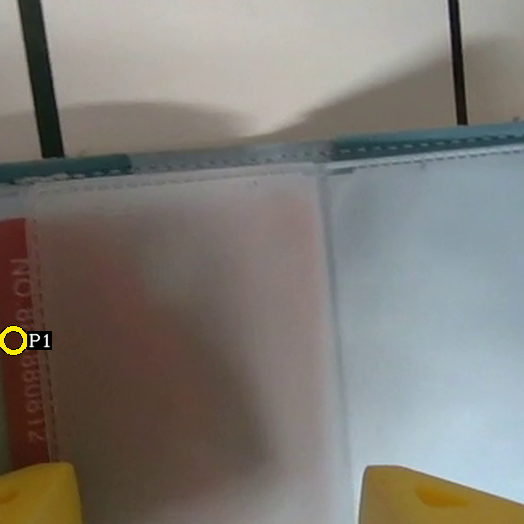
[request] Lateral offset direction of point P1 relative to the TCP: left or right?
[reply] left
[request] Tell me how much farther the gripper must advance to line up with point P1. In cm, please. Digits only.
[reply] 0.7
